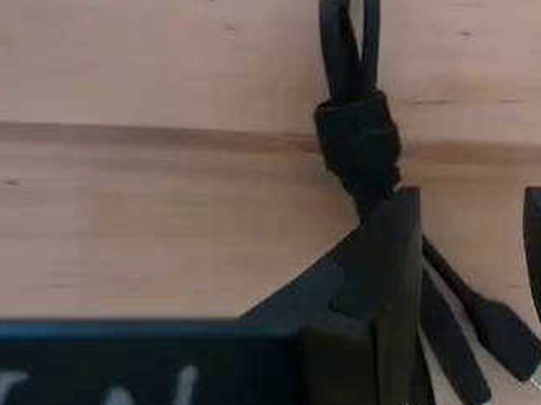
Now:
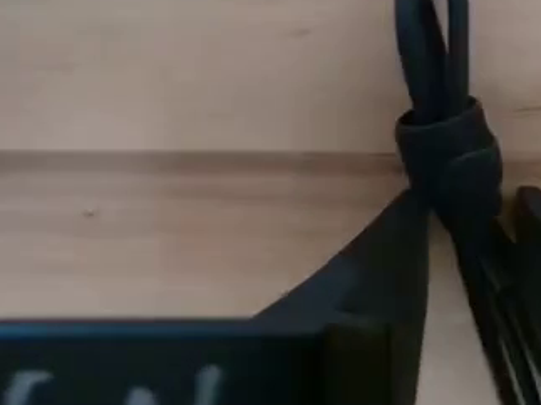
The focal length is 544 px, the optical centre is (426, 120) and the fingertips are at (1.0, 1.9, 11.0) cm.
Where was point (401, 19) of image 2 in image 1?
[324, 23]
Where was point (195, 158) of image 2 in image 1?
[118, 132]
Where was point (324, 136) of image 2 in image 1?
[240, 117]
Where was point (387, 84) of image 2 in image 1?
[304, 76]
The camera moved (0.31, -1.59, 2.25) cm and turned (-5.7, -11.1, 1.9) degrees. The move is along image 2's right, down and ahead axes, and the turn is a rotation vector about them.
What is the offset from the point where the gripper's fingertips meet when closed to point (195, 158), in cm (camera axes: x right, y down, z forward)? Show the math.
Match in image 1: (118, 132)
Lens distortion: small
Corrected for the turn = (118, 132) rotated by (5.7, 11.1, -1.9) degrees = (244, 87)
Parallax in y = 87 - 158 = -71 px
Pixels from centre = 87 - 120 = -33 px
Depth = (focal length × move down - pixels from centre × move ahead) / parallax = (544 × (-1.59) - (-33) × 2.25) / (-71) = (-864.96 - (-74.25)) / (-71) = -790.71 / (-71) = 11.1 cm
Right of the camera = (x - centre x) × depth / focal length = (195 - 426) × 11.1 / 544 = -4.7 cm
Down from the camera = (y - centre y) × depth / focal length = (158 - 120) × 11.1 / 544 = 0.8 cm
From the fingertips = (right, down, depth) - fingertips = (-4.7, 0.8, 11.1) - (1.0, 1.9, 11.0) = (-5.7, -1.1, 0.1) cm
If I closed now, would that point be between the fingertips? no
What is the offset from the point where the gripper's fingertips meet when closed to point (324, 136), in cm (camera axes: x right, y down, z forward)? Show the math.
Match in image 1: (240, 117)
Lens distortion: small
Corrected for the turn = (240, 117) rotated by (5.7, 11.1, -1.9) degrees = (350, 68)
Parallax in y = 68 - 136 = -68 px
Pixels from centre = 68 - 120 = -52 px
Depth = (focal length × move down - pixels from centre × move ahead) / parallax = (544 × (-1.59) - (-52) × 2.25) / (-68) = (-864.96 - (-117)) / (-68) = -747.96 / (-68) = 11.0 cm
Right of the camera = (x - centre x) × depth / focal length = (324 - 426) × 11.0 / 544 = -2.1 cm
Down from the camera = (y - centre y) × depth / focal length = (136 - 120) × 11.0 / 544 = 0.3 cm
From the fingertips = (right, down, depth) - fingertips = (-2.1, 0.3, 11.0) - (1.0, 1.9, 11.0) = (-3.1, -1.6, 0.0) cm
If I closed now, would that point be between the fingertips? maybe
